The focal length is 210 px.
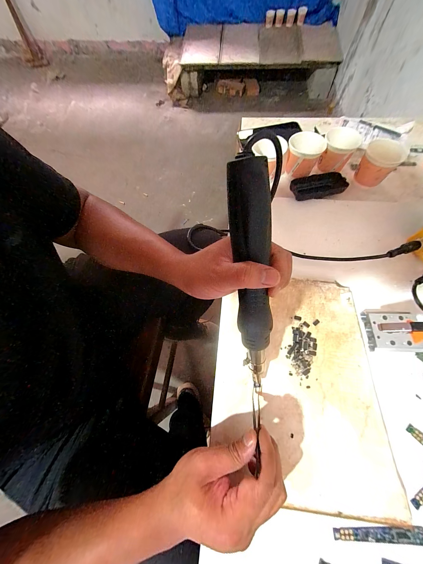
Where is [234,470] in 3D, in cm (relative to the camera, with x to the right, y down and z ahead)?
(2.3, 19.3, 21.1)

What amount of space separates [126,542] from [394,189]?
2.277 feet

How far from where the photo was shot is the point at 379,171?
40.3 centimetres

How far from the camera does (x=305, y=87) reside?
1756mm

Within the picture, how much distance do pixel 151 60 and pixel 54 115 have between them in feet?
3.397

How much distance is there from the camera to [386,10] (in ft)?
3.835

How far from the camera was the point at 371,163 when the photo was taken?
0.397m

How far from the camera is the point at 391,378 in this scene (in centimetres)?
29.6

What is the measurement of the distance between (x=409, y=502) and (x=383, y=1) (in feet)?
7.008

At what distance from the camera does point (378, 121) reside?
529mm

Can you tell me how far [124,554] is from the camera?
205 millimetres

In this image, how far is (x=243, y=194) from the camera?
171mm

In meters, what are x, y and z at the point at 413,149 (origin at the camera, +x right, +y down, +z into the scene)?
(0.484, -0.317, 0.495)

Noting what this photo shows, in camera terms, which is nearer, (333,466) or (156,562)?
(333,466)

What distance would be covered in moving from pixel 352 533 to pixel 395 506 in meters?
0.058

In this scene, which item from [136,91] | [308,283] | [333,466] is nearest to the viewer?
[333,466]

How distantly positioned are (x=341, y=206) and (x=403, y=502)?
0.445 metres

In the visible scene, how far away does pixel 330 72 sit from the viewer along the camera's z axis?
1615mm

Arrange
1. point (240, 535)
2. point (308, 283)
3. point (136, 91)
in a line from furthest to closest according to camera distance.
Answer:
1. point (136, 91)
2. point (308, 283)
3. point (240, 535)

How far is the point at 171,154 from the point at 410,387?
191.6cm

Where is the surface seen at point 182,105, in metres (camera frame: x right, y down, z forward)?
(-0.241, -1.491, 1.742)
